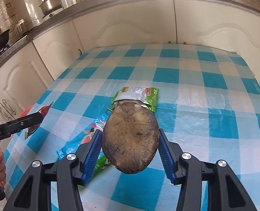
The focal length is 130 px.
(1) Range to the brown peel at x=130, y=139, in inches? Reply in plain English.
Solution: From where the picture was taken, the brown peel at x=130, y=139 is about 4 in away.
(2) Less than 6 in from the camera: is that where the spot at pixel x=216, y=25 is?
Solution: No
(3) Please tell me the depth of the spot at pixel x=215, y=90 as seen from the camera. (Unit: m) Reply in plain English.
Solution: In camera coordinates, the spot at pixel x=215, y=90 has a depth of 0.21 m.
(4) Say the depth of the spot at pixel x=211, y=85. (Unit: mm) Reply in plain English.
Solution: Along the camera's viewing axis, the spot at pixel x=211, y=85 is 218 mm out.
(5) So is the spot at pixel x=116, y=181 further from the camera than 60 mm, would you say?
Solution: Yes
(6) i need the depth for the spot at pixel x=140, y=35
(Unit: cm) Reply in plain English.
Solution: The spot at pixel x=140, y=35 sits 39 cm from the camera.
